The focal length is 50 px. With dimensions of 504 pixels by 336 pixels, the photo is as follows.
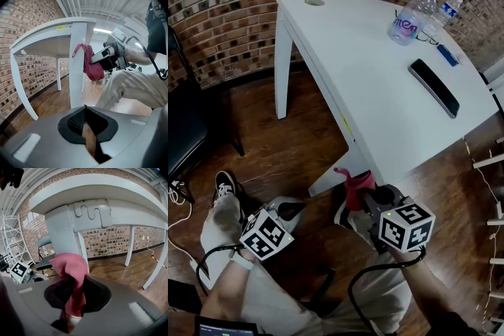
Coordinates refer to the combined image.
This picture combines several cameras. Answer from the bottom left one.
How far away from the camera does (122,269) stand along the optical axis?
726 millimetres

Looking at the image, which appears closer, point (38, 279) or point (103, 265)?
point (38, 279)

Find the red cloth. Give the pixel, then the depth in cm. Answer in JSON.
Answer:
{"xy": [70, 268], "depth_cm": 8.5}

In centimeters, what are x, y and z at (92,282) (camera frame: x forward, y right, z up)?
(7.1, 1.5, -4.7)

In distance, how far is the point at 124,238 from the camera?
0.877m

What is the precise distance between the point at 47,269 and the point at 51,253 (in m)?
0.432

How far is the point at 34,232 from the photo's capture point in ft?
2.920

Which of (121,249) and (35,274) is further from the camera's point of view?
(121,249)

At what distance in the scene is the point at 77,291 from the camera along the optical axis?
3.58 inches

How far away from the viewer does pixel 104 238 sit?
2.993 feet

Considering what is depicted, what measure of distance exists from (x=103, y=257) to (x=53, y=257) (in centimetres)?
98.7

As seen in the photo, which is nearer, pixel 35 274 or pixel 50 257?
pixel 35 274

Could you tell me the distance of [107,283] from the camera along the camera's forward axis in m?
0.061

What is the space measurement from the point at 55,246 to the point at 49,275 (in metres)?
1.159

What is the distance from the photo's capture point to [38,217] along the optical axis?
73.8cm

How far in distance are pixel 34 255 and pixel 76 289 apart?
6.530 ft

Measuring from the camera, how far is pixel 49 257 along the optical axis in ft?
2.295

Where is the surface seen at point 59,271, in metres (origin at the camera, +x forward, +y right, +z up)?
(0.093, -0.050, -0.041)
